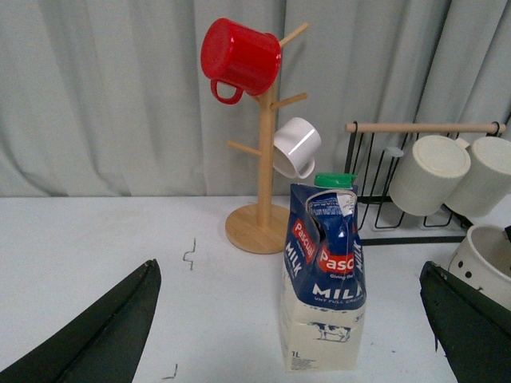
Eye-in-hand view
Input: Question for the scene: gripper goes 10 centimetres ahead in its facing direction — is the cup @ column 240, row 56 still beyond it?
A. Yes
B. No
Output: A
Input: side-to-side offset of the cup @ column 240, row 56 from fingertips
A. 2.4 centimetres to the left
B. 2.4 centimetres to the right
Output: A
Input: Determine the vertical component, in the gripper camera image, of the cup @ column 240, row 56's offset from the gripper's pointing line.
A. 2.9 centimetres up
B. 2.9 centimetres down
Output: A
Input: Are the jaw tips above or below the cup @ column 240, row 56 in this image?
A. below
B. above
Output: A
